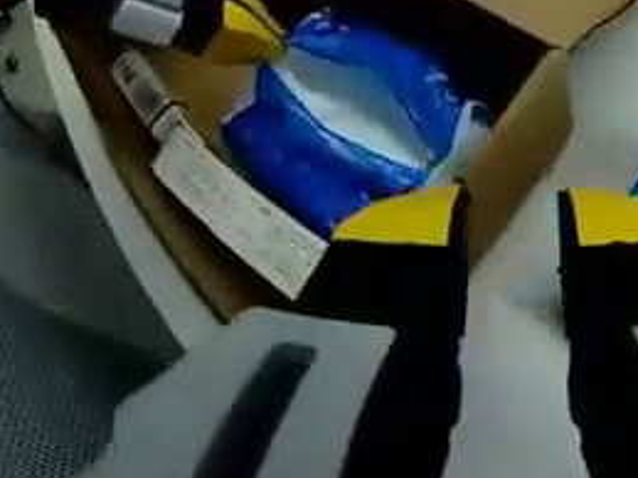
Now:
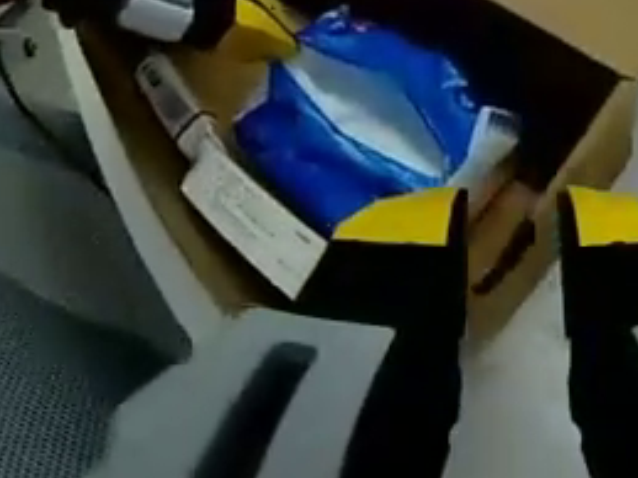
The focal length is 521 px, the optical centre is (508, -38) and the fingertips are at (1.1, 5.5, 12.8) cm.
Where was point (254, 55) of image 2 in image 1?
[242, 57]
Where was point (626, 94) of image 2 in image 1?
[555, 64]
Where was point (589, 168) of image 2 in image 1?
[523, 132]
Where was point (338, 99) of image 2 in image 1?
[324, 97]
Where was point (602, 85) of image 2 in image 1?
[533, 56]
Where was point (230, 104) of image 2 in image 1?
[215, 104]
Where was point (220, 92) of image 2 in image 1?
[201, 91]
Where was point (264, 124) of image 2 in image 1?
[252, 125]
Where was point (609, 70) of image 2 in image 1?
[541, 42]
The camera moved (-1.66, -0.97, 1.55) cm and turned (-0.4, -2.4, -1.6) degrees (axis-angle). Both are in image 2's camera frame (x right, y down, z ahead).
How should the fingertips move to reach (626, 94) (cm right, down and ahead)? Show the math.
In image 1: (555, 64)
Lens distortion: too large to triangulate
Estimated depth: about 17.5 cm
Right of the camera: about 4.1 cm
Down from the camera: about 4.7 cm
Offset = (right, down, depth) - fingertips = (4.1, 4.7, 17.5) - (1.1, 5.5, 12.8) = (3.0, -0.8, 4.7) cm
Between the fingers? no
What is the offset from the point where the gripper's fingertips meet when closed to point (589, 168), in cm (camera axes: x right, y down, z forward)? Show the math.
In image 1: (523, 132)
Lens distortion: too large to triangulate
Estimated depth: about 17.4 cm
Right of the camera: about 2.9 cm
Down from the camera: about 7.4 cm
Offset = (right, down, depth) - fingertips = (2.9, 7.4, 17.4) - (1.1, 5.5, 12.8) = (1.8, 1.9, 4.6) cm
Between the fingers? no
